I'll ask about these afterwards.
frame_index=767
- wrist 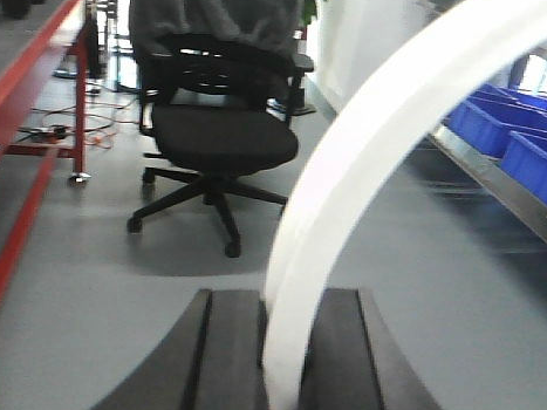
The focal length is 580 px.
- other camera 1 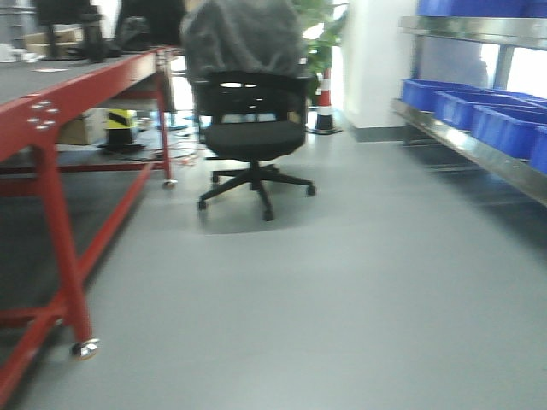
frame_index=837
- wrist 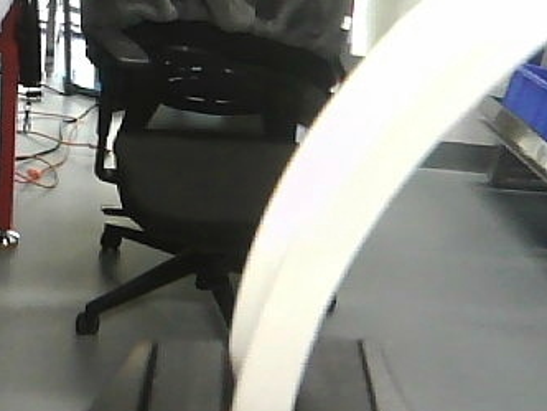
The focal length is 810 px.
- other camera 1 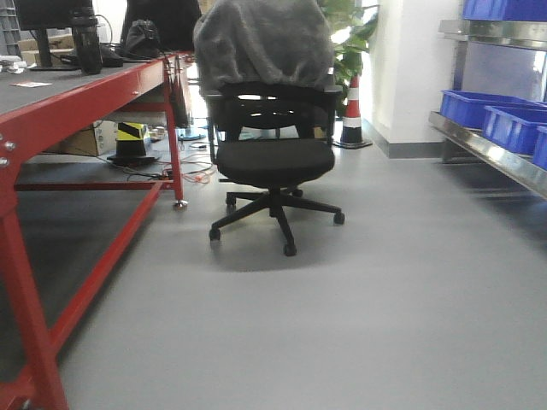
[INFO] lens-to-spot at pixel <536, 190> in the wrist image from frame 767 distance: 2.0 meters.
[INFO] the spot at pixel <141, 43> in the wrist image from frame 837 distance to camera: 1.8 meters.
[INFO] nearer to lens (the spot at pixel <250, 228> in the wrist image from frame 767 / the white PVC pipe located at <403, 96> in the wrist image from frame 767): The white PVC pipe located at <403, 96> in the wrist image from frame 767.
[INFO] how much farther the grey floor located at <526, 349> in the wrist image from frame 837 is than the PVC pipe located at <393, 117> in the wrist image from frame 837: 2.0 meters.
